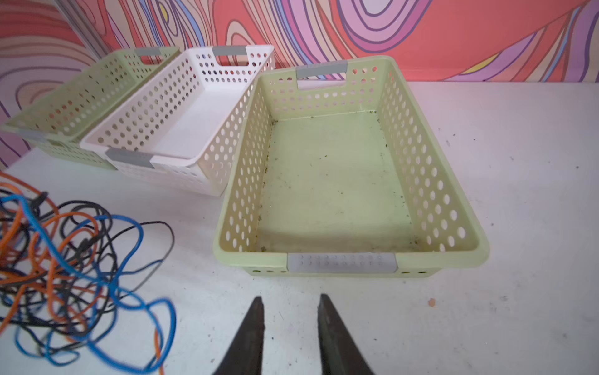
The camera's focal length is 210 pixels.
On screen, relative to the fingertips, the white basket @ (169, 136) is higher.
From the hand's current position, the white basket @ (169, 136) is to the left.
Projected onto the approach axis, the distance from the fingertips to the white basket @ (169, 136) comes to 14.1 inches.
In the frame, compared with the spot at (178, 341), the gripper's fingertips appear higher.
